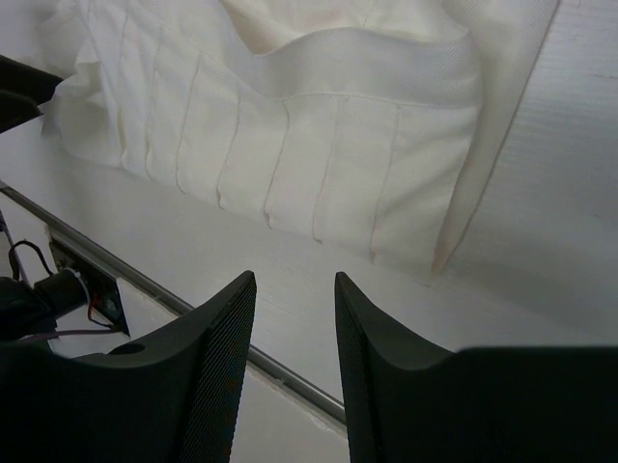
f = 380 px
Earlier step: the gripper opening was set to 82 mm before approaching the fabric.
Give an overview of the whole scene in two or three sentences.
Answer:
The scene is dimly lit, with a loosely folded white fabric item on a light, flat surface. Two dark gripper fingers reach in from the bottom edge, and another dark object touches the left edge near the fabric. At the lower left, a metallic-looking strip runs along the surface's edge beside some dark equipment and cables.
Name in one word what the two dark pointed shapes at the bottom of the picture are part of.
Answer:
Gripper
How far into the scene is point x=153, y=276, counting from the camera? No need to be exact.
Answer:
46 cm
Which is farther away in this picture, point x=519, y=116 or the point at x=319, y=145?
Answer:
the point at x=319, y=145
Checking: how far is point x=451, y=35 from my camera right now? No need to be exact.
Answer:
18 cm
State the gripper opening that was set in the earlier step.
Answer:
82 mm
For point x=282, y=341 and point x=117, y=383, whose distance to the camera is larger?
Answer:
point x=282, y=341
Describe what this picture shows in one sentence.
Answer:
A dim view from above a gripper's two dark fingers shows a piece of white fabric with stitched lines lying on a pale surface.
